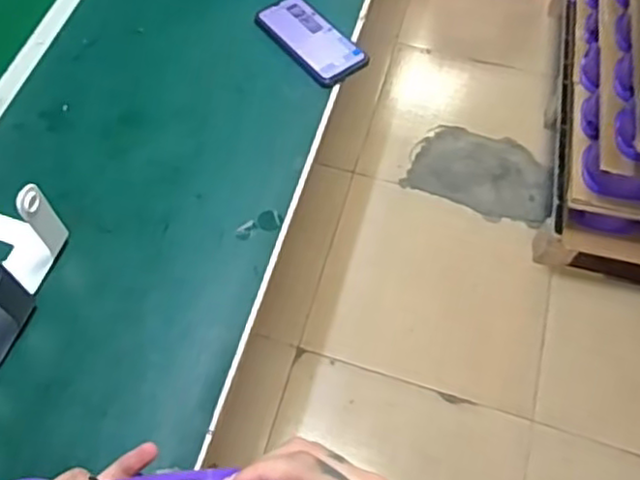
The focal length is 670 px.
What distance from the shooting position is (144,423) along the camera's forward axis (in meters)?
0.639

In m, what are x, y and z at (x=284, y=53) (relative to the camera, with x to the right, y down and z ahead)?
(-0.052, -0.253, 0.910)

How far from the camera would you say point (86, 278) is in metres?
0.723

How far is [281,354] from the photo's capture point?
1.551m

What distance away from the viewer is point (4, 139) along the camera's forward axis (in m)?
0.810

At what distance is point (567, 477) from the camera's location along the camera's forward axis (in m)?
1.433

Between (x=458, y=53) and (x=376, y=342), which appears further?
(x=458, y=53)

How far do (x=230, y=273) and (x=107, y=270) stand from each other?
0.457 feet

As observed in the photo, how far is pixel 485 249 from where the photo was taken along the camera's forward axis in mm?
1748

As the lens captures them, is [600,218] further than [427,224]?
No

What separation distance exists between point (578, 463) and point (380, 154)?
88.4cm

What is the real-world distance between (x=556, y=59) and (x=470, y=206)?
0.563 m

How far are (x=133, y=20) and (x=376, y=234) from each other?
0.962 metres

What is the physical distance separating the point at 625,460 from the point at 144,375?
1146 millimetres

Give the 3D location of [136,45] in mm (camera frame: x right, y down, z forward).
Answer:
(-262, -276, 919)

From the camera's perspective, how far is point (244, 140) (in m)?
0.843

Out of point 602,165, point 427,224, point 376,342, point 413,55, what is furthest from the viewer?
point 413,55

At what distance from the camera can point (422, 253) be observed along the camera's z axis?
1.737 metres

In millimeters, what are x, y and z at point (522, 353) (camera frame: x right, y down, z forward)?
(450, 259, 1603)

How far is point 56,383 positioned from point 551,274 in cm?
134.5

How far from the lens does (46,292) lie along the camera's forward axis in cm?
70.7

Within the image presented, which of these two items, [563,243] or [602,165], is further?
[563,243]

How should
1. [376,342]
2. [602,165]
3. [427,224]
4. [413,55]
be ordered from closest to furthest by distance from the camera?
[602,165] < [376,342] < [427,224] < [413,55]
